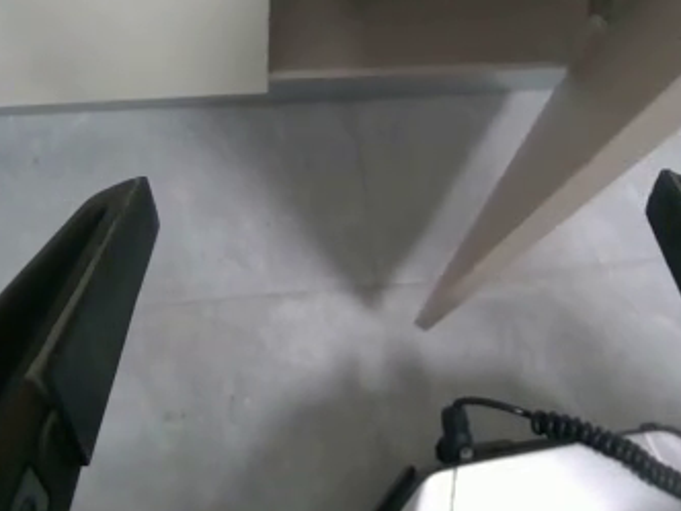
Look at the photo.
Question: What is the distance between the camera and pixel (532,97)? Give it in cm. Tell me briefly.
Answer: The distance from the camera to pixel (532,97) is 97.4 centimeters.

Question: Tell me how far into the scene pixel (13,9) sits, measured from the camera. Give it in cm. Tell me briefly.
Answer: The distance between the lens and pixel (13,9) is 59.9 centimeters.

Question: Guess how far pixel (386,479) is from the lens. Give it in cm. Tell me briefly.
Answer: The camera is separated from pixel (386,479) by 79.4 centimeters.

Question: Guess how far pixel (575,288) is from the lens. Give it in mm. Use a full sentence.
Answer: From the viewpoint of this photo, pixel (575,288) is 893 millimeters away.

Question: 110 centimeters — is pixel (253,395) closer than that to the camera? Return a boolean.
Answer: True

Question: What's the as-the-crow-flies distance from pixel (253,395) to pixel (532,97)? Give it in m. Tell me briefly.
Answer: The distance of pixel (253,395) from pixel (532,97) is about 0.584 meters.

